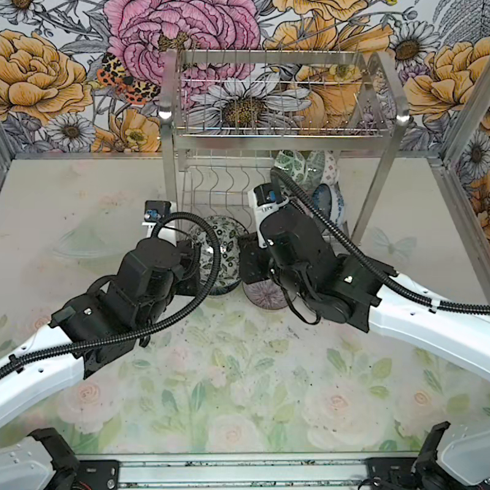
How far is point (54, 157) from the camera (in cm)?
125.4
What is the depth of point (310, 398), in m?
0.846
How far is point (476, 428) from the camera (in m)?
0.600
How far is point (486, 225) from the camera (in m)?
1.137
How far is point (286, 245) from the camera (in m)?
0.579
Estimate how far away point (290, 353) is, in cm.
90.1
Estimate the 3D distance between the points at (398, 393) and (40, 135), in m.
1.011
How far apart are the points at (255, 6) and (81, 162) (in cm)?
58.9
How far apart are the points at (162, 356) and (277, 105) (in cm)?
64.1
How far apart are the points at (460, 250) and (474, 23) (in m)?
0.499
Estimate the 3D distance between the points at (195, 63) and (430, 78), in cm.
55.9
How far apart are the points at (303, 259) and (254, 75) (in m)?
0.631
